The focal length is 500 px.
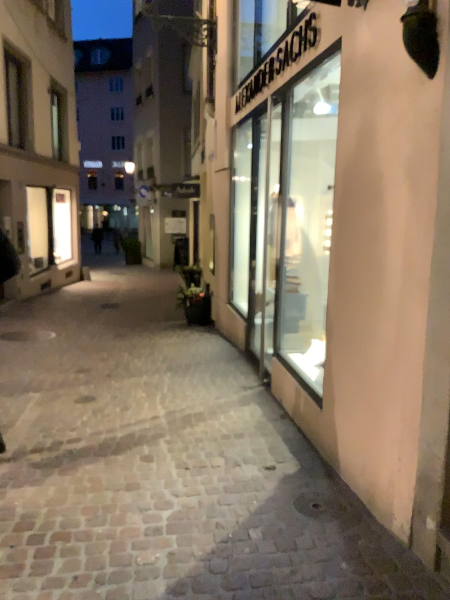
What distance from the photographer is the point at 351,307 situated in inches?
106

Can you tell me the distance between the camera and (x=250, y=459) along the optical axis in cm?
303

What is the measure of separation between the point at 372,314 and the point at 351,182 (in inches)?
28.2

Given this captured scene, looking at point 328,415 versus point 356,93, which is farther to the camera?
point 328,415

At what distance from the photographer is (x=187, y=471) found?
288 centimetres

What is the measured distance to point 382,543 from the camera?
2191 millimetres

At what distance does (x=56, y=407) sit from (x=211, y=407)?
1202 millimetres

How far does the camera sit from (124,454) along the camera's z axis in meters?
3.08

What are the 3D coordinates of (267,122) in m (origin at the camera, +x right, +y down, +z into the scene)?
(0.35, -1.40, 4.12)

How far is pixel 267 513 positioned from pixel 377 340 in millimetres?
999

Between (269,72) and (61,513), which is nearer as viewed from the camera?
(61,513)

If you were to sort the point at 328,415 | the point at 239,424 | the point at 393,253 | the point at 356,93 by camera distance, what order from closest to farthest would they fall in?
the point at 393,253, the point at 356,93, the point at 328,415, the point at 239,424

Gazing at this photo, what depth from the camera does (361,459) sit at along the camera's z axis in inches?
101

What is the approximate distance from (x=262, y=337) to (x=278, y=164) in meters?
1.48

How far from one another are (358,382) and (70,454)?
1.79 meters

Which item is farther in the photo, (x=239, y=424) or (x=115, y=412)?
(x=115, y=412)

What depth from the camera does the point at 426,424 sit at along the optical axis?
2010mm

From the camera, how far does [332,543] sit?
2.20 metres

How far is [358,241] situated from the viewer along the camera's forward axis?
2.60 metres

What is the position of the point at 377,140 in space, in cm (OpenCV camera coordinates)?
(72, -72, 236)

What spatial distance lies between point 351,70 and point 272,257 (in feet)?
5.97

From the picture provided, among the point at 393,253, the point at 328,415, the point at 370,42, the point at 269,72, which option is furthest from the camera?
the point at 269,72

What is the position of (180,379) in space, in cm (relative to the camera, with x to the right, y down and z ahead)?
(-39, 78, 456)
